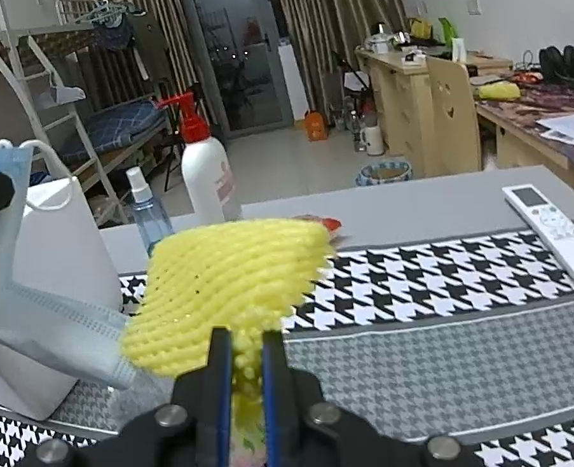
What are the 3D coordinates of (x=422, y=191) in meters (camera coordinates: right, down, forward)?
(0.189, -0.057, 0.517)

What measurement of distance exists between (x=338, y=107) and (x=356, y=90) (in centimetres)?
47.3

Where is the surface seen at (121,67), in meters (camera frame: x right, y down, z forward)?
(-1.697, -1.753, 3.551)

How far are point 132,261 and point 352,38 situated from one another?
3.577m

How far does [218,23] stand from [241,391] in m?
4.120

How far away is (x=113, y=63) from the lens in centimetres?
353.9

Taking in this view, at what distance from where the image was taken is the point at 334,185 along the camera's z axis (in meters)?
2.476

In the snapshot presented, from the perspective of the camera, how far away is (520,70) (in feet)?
3.695

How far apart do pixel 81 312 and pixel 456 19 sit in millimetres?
2660

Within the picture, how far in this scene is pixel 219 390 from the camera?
0.267 feet

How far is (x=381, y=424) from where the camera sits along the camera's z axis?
0.772 feet

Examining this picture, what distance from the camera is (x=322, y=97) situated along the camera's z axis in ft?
11.937

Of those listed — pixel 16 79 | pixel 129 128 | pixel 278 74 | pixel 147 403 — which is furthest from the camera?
pixel 278 74

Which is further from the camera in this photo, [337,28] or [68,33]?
[337,28]

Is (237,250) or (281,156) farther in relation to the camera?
(281,156)

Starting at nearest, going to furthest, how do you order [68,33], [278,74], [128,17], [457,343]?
1. [457,343]
2. [68,33]
3. [128,17]
4. [278,74]

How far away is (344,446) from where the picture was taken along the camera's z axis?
6.5cm

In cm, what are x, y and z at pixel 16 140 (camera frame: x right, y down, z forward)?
(-224.9, -80.5, 263.8)

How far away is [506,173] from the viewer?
1.695 feet

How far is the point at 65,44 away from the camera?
261.2 centimetres

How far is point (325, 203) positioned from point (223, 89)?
370.0 cm

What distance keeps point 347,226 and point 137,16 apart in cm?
352.5
